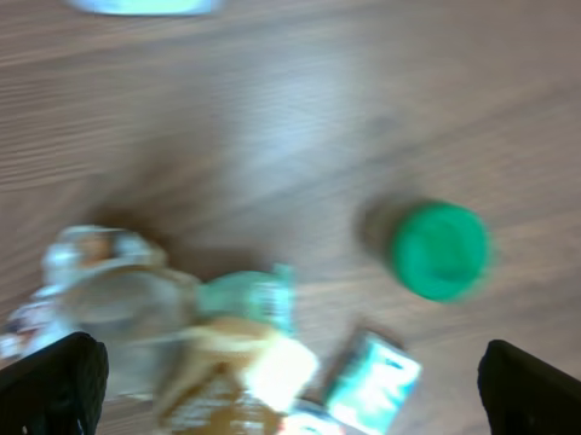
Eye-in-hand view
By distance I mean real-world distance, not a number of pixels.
Input: dist pixel <228, 293> to pixel <351, 149>? Reply in plain English.
Output: ~0.153 m
Input: how far away is pixel <228, 293> from the camera in this shot
Reply in plain English.
Output: I'd say 0.309 m.
Input: Who is nearer to the camera, pixel <33, 273> or pixel <398, 267>? Reply in plain English.
Output: Pixel <398, 267> is the nearer one.
Input: Please report the distance between the lens and pixel <351, 149>. Reply in plain English.
Output: It's about 0.323 m away.
Input: What depth does the camera see pixel <144, 253> at? Reply in plain English.
Output: Estimated at 0.282 m.
Input: Work out how far pixel <286, 305> is from the camera's viewpoint. Reply in plain English.
Output: The depth is 0.315 m.
Input: Distance of pixel <197, 307> from camera < 0.12 m? Return a boolean.
Output: false
Input: How far apart are pixel <144, 253> and pixel <197, 307> in real space, point to point? Reply in plain English.
Output: Close to 0.055 m.
